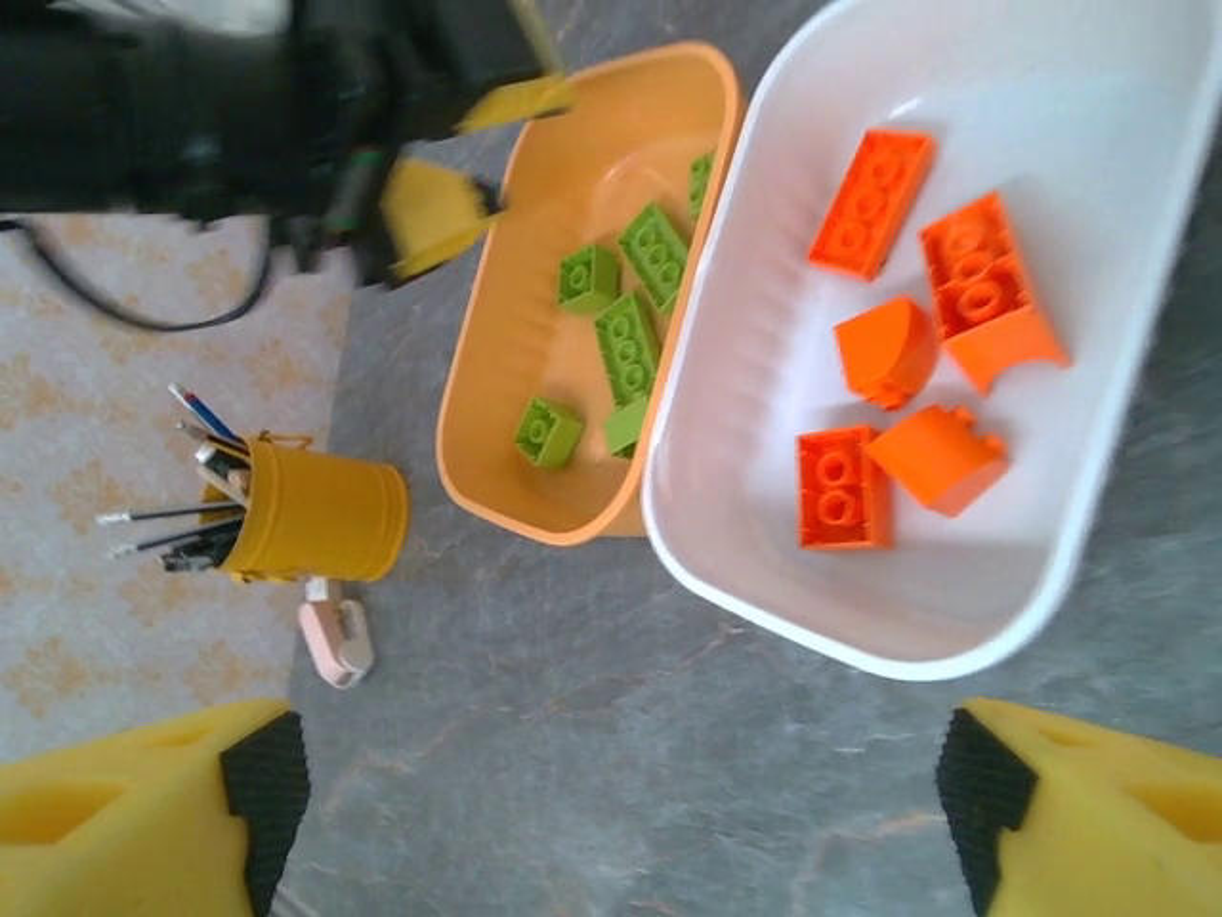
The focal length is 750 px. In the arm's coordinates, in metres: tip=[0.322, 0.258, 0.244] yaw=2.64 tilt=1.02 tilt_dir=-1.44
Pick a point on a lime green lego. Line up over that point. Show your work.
Lime green lego: pixel (548, 430)
Where the gripper would land: (1080, 702)
Gap right in the picture ≈ -0.241 m
Gap up in the picture ≈ 0.146 m
Picture right, in the arm's axes = (cos(yaw), sin(yaw)) = (cos(2.64), sin(2.64)) = (-0.877, 0.481)
Picture up, in the arm's axes = (-sin(yaw), cos(yaw)) = (-0.481, -0.877)
Move = gap right * picture right + gap up * picture up = -0.241 * (-0.877, 0.481) + 0.146 * (-0.481, -0.877) = (0.141, -0.244) m
New position = tip + move = (0.322, 0.258) + (0.141, -0.244) = (0.463, 0.014) m
Length of the move = sqrt(0.141^2 + (-0.244)^2) = 0.282 m
Lined up to begin with (within 0.02 m)? 0.282 >= 0.02, so no
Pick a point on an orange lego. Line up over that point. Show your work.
Orange lego: pixel (892, 161)
Where the gripper would land: (1080, 702)
Gap right in the picture ≈ -0.031 m
Gap up in the picture ≈ 0.220 m
Picture right, in the arm's axes = (cos(yaw), sin(yaw)) = (cos(2.64), sin(2.64)) = (-0.877, 0.481)
Picture up, in the arm's axes = (-sin(yaw), cos(yaw)) = (-0.481, -0.877)
Move = gap right * picture right + gap up * picture up = -0.031 * (-0.877, 0.481) + 0.220 * (-0.481, -0.877) = (-0.079, -0.208) m
New position = tip + move = (0.322, 0.258) + (-0.079, -0.208) = (0.243, 0.050) m
Length of the move = sqrt((-0.079)^2 + (-0.208)^2) = 0.222 m
Lined up to begin with (within 0.02 m)? 0.222 >= 0.02, so no
